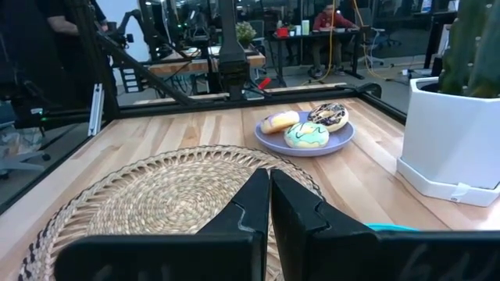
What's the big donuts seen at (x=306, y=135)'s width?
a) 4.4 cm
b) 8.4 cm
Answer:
b)
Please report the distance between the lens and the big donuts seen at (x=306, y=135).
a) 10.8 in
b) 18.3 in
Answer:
b)
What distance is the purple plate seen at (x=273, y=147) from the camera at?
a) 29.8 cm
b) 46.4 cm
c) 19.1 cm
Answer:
b)
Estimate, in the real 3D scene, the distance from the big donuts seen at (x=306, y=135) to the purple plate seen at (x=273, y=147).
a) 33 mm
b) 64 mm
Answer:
b)
